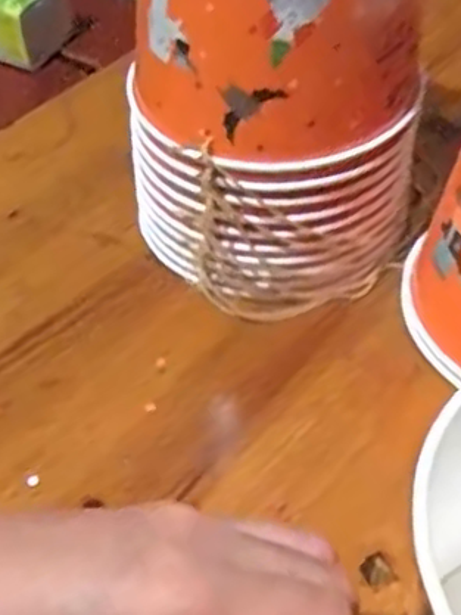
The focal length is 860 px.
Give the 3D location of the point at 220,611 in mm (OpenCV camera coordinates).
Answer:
(-3, 80, 232)

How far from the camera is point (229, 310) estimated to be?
51.1 cm

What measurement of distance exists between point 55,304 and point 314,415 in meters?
0.167

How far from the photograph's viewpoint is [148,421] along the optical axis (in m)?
0.458

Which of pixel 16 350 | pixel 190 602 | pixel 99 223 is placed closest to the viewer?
pixel 190 602

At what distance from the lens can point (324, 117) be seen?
425mm

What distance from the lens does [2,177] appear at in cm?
57.6

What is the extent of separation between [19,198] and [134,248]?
3.71 inches

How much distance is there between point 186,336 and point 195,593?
269 mm

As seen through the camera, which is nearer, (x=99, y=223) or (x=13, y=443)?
(x=13, y=443)

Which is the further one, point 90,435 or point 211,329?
point 211,329

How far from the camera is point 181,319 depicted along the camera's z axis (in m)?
0.504

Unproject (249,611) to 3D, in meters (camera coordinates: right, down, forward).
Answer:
(0.004, 0.080, 0.233)

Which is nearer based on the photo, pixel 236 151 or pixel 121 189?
pixel 236 151

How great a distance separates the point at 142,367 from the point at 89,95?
26.2 centimetres

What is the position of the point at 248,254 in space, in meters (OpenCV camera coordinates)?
(0.009, -0.030, 0.487)

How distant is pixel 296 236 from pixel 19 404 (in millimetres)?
177

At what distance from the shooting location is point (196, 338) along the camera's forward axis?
494 mm

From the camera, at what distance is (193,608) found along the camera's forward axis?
0.232m

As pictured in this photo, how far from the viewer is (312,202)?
461 millimetres

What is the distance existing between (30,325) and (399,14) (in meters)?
0.262

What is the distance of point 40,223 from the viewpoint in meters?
0.553

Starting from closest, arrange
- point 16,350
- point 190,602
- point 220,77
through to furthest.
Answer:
1. point 190,602
2. point 220,77
3. point 16,350
